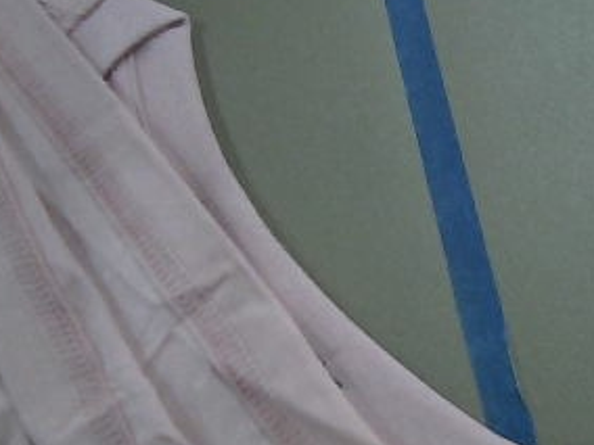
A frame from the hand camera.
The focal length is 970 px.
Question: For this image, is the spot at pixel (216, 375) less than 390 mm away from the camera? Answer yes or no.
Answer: yes

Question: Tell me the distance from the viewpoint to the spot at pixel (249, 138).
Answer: 251 mm

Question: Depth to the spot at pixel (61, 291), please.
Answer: 249 mm

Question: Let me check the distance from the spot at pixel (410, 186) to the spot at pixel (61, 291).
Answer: 89 mm

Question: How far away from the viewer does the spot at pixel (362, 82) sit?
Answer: 247 mm

